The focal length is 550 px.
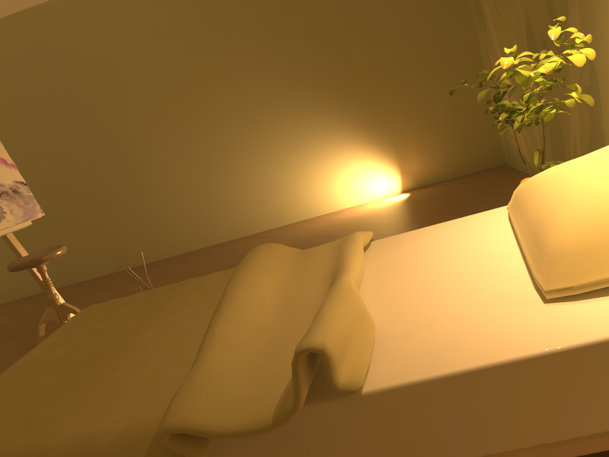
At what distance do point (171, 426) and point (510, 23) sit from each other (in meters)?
3.41

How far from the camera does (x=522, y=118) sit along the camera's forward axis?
76.9 inches

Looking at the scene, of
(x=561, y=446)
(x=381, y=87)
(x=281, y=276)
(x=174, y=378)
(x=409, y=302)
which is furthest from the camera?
(x=381, y=87)

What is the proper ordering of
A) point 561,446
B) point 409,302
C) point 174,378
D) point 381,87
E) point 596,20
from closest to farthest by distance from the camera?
point 561,446, point 174,378, point 409,302, point 596,20, point 381,87

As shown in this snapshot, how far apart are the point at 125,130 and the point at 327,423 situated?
433cm

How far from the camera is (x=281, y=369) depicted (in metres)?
1.10

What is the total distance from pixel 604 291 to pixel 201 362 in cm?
82

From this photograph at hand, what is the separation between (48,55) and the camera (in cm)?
475

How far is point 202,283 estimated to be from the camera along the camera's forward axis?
197 cm

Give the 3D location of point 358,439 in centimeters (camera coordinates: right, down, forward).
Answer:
(10, 39, 102)

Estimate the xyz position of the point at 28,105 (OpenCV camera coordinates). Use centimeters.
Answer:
(-244, -109, 486)

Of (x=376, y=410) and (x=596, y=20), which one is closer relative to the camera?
(x=376, y=410)

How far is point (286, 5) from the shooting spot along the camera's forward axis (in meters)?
4.50

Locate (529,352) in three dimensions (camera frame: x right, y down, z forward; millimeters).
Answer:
(393, 217, 965)

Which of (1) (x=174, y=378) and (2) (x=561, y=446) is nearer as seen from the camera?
(2) (x=561, y=446)

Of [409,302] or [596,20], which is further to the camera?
[596,20]

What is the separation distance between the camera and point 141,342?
1.53 metres

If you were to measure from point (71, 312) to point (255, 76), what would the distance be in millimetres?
2419

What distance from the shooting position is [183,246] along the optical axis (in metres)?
5.05

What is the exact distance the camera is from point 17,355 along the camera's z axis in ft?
11.1

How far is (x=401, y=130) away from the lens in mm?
4646

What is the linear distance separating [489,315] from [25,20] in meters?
4.91

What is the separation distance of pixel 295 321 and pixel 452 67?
12.2ft
